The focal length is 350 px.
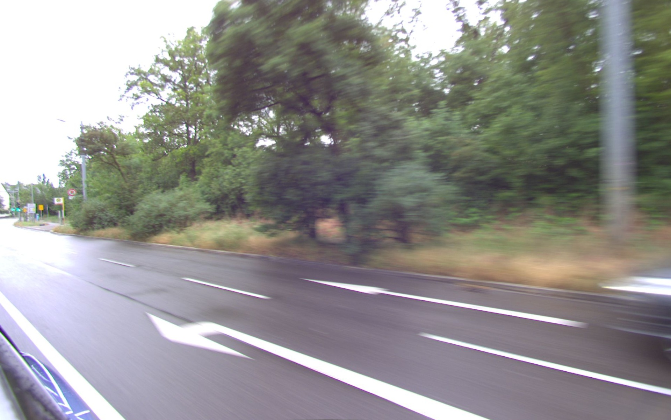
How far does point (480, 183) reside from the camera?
46.5ft

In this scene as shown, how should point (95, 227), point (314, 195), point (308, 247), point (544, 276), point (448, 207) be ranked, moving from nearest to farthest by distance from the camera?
point (544, 276), point (448, 207), point (314, 195), point (308, 247), point (95, 227)

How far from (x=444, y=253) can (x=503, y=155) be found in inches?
318

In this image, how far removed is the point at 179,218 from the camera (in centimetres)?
1705

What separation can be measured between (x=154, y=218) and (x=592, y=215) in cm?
1881

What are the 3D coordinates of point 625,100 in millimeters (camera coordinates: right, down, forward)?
(5527, -1972, 6522)

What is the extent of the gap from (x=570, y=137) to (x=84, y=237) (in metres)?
28.8

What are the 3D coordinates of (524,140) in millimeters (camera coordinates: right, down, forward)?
(7775, -2635, 13943)

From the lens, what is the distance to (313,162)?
9.33 meters

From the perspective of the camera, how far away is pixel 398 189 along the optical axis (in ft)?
25.9

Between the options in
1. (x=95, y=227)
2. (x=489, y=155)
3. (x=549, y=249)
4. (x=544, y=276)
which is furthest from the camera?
(x=95, y=227)

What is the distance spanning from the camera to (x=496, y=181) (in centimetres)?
1403

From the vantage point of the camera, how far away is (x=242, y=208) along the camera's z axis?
81.8 ft

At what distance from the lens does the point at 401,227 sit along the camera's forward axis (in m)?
9.19

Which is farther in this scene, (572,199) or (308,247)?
(572,199)

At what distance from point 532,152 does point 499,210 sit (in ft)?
7.77

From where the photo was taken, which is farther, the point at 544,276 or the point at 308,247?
the point at 308,247

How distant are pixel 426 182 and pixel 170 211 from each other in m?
13.5

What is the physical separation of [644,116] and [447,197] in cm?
830

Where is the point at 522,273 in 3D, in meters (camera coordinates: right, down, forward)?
(3.62, 1.18, 6.54)

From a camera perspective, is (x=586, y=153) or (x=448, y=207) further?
(x=586, y=153)

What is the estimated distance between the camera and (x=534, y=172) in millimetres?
12473

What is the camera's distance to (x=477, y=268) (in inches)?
267
